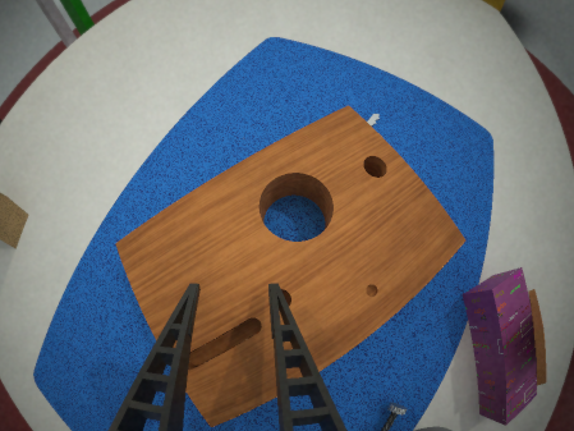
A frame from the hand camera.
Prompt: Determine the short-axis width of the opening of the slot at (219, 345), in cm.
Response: ~1 cm

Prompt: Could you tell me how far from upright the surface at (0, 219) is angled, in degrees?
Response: ~41 deg

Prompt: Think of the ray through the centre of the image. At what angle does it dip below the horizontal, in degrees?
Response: ~69 deg

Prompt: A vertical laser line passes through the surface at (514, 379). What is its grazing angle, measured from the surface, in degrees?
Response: ~90 deg

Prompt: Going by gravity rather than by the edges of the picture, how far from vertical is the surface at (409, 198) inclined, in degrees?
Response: ~90 deg

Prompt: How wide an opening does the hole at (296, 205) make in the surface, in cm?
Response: ~5 cm

